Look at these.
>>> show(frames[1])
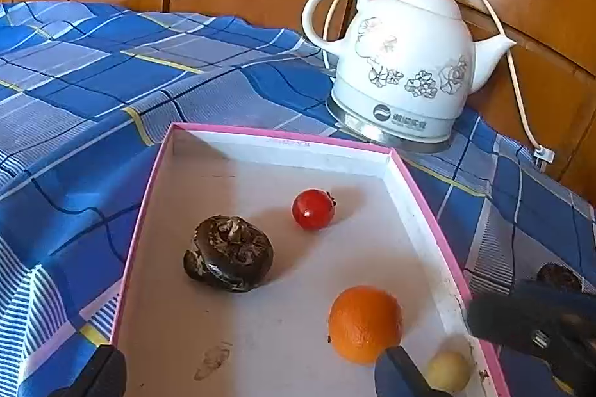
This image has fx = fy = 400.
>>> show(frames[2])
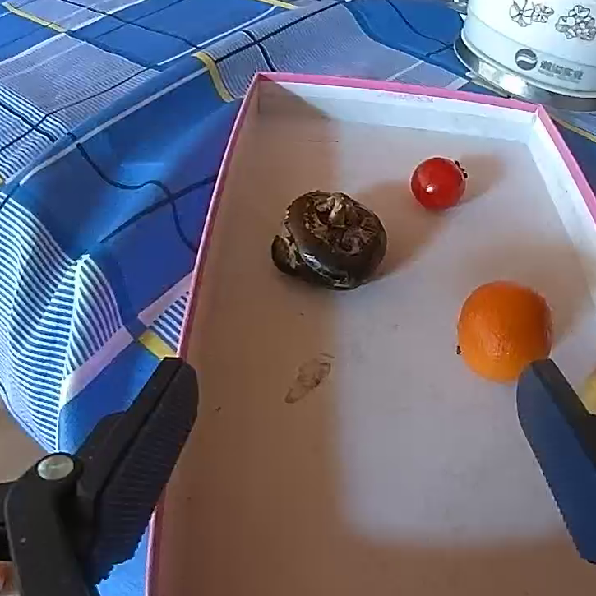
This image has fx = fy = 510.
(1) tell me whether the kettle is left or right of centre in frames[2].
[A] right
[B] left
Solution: A
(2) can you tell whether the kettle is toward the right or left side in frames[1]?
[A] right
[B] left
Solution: A
